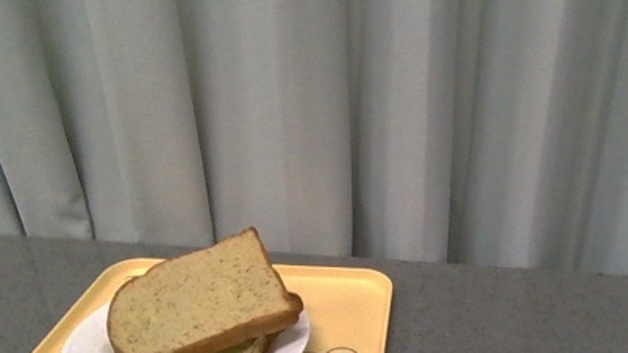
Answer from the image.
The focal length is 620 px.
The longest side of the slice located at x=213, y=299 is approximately 138 millimeters.
